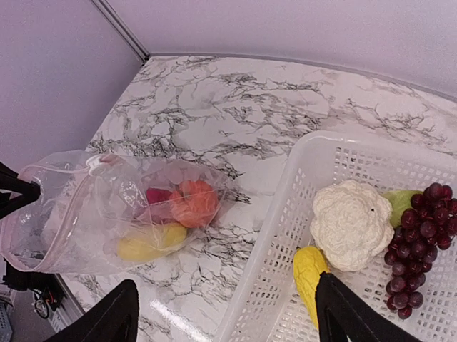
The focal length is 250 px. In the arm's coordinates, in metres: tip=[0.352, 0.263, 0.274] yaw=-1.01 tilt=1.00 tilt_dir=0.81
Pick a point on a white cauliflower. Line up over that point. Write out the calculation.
White cauliflower: at (351, 228)
Where the gripper would land: (293, 288)
Offset right in the picture ≈ 0.082 m
Offset up in the picture ≈ 0.059 m
Picture right, in the arm's axes = (cos(yaw), sin(yaw)) = (cos(-1.01), sin(-1.01)) = (0.532, -0.847)
Picture up, in the arm's axes = (-sin(yaw), cos(yaw)) = (0.847, 0.532)
Move = offset right × picture right + offset up × picture up = 0.082 × (0.532, -0.847) + 0.059 × (0.847, 0.532) = (0.094, -0.038) m
New position = tip + move = (0.352, 0.263) + (0.094, -0.038) = (0.446, 0.225) m
Length of the move = √(0.094² + (-0.038)²) = 0.101 m
Lined up before the move (within 0.02 m)? 0.101 ≥ 0.02, so no
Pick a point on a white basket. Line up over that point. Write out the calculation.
White basket: at (267, 310)
Where the gripper would land: (293, 288)
Offset right in the picture ≈ -0.033 m
Offset up in the picture ≈ -0.026 m
Picture right, in the arm's axes = (cos(yaw), sin(yaw)) = (cos(-1.01), sin(-1.01)) = (0.532, -0.847)
Picture up, in the arm's axes = (-sin(yaw), cos(yaw)) = (0.847, 0.532)
Move = offset right × picture right + offset up × picture up = -0.033 × (0.532, -0.847) + (-0.026) × (0.847, 0.532) = (-0.040, 0.014) m
New position = tip + move = (0.352, 0.263) + (-0.040, 0.014) = (0.312, 0.277) m
Length of the move = √((-0.040)² + 0.014²) = 0.042 m
Lined up before the move (within 0.02 m)? 0.042 ≥ 0.02, so no
